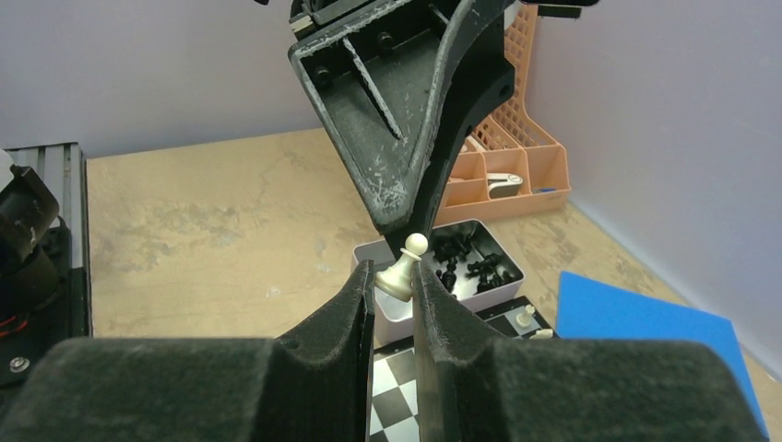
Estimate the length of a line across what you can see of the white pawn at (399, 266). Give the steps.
Physical size ≈ 2.4 cm
Opposite edges: (390, 295), (410, 234)
Size in the image = √((410 − 390)² + (295 − 234)²) = 64 px
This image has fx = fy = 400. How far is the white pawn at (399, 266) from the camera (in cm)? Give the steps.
Distance from the camera = focal length × physical size ÷ size in the image = 400 × 2.4 ÷ 64 = 15.0 cm
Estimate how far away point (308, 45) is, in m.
0.162
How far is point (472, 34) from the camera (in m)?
0.168
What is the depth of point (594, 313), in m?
0.521
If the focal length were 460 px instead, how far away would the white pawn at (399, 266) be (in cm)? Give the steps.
Distance from the camera = focal length × physical size ÷ size in the image = 460 × 2.4 ÷ 64 = 17.2 cm
